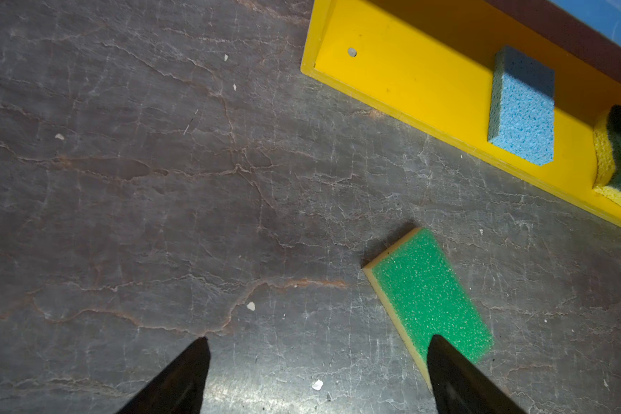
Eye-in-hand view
Input: left or right of the gripper, the bright green sponge near (427, 293)?
Output: right
Input: what is distance of the bright green sponge near (427, 293) to the camera
Output: roughly 20.9 cm
